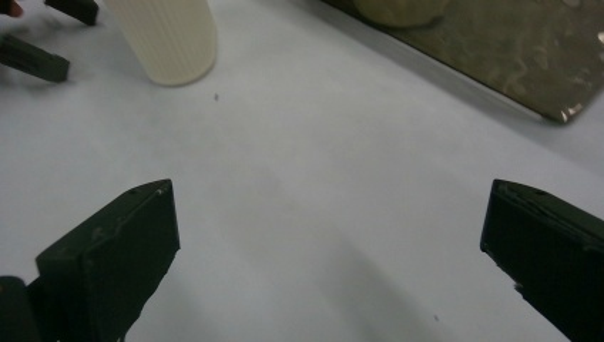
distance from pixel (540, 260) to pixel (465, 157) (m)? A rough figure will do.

Around 0.12 m

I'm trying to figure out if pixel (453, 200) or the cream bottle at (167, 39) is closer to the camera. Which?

Pixel (453, 200)

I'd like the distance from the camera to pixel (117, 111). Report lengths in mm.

Around 229 mm

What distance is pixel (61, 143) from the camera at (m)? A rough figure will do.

Around 0.22 m

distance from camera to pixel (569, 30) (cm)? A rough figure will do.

Around 15 cm

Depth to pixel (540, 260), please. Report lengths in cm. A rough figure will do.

Around 7 cm

